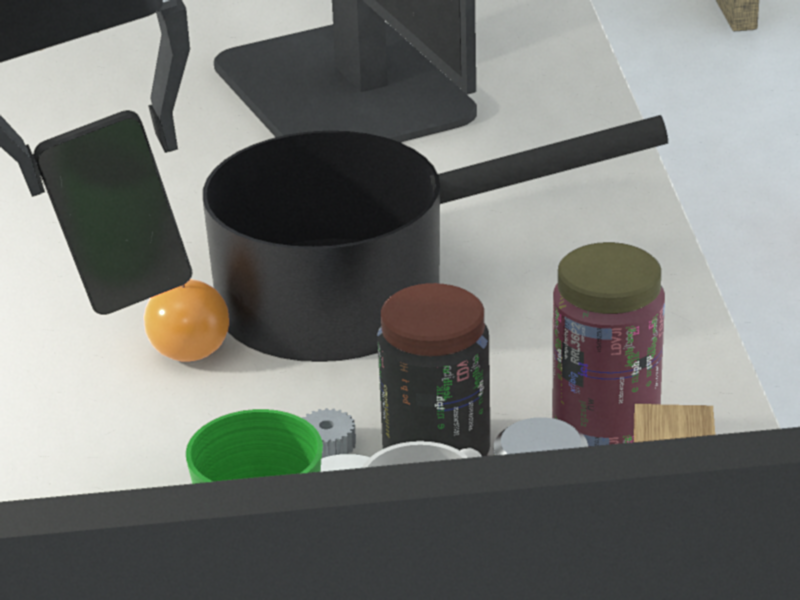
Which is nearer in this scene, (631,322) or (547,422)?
(547,422)

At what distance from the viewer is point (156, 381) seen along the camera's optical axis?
1.520 metres

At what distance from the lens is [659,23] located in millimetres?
3814

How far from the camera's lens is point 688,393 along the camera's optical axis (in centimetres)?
148.8

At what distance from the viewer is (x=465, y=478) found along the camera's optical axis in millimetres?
737

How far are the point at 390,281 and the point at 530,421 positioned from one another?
29.9 centimetres

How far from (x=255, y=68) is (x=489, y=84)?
206 mm

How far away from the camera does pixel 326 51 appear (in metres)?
1.928

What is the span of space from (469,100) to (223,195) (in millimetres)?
323

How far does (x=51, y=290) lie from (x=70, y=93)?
323 millimetres

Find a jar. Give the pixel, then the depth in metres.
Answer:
[606,339], 1.331 metres

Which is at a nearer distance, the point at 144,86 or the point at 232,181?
the point at 232,181

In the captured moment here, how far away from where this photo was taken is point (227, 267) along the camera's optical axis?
5.010 ft

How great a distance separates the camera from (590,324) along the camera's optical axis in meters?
1.329

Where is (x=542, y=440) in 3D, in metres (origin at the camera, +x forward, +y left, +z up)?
(1.223, -0.080, -0.079)

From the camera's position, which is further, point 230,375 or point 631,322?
point 230,375

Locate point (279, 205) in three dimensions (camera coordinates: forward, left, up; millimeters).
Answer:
(1643, 91, 71)

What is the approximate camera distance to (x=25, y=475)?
1.433 m
